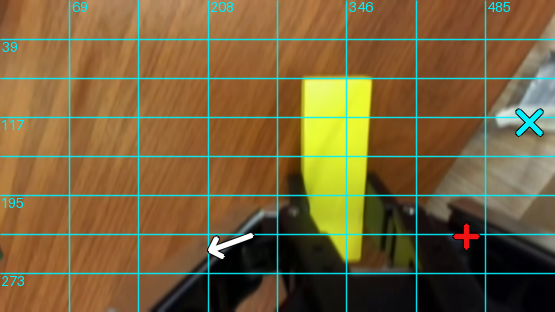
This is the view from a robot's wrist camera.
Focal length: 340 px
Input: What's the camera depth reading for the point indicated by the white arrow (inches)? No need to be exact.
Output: 4 in
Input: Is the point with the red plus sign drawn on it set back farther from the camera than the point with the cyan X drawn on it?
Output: No
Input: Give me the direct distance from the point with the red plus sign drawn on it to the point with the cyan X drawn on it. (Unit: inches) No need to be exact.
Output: 3 in
